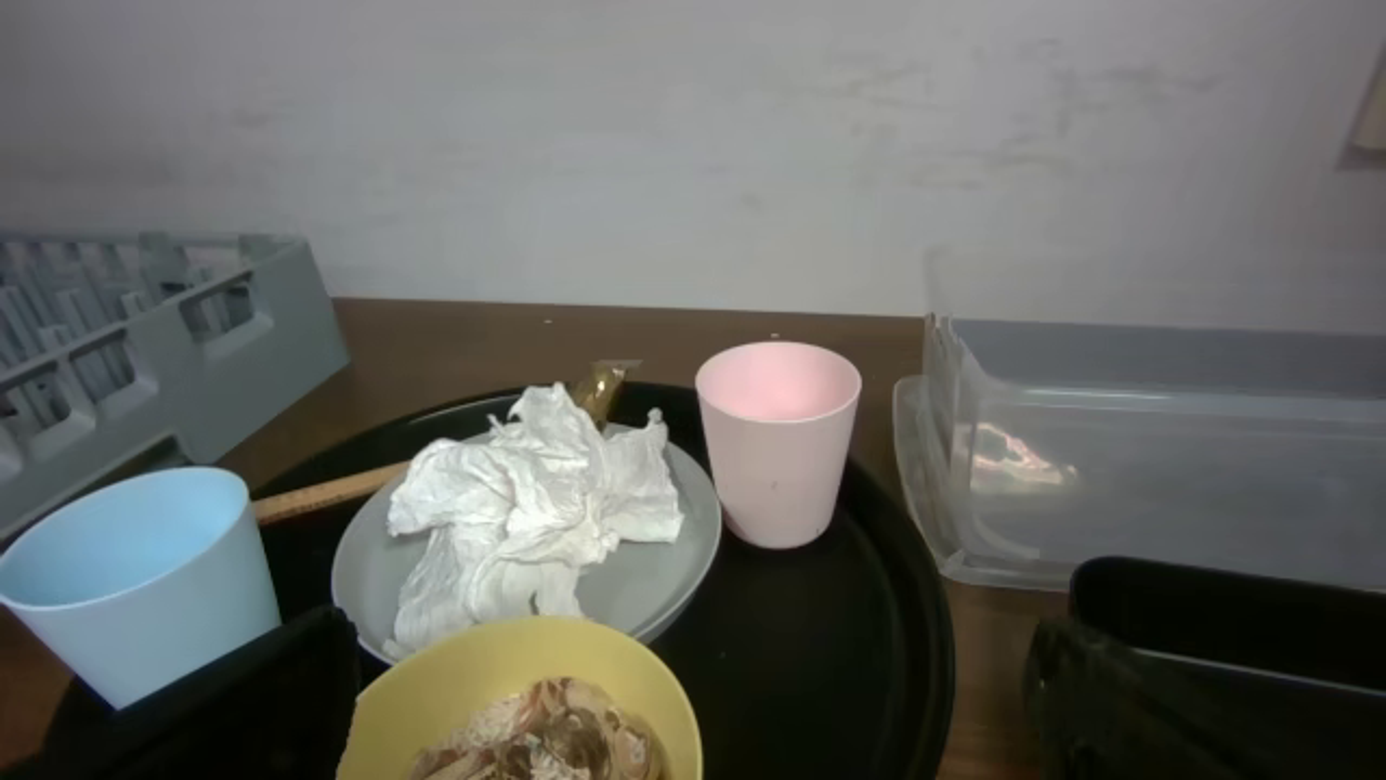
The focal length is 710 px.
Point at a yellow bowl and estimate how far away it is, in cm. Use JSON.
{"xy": [479, 668], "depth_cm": 25.5}
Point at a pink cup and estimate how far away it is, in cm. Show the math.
Position in the image: (776, 386)
Edge pixels: (778, 343), (778, 547)
Size in the image = 547 - 343 = 204 px
Physical size ≈ 10.2 cm
Depth = focal length * physical size / size in the image = 710 * 10.2 / 204 = 35.5 cm
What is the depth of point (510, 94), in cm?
57.3
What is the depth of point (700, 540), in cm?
34.4
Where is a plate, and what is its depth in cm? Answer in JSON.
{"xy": [637, 588], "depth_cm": 33.1}
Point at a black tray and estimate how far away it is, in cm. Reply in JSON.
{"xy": [806, 646], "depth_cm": 30.2}
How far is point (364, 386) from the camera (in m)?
0.532
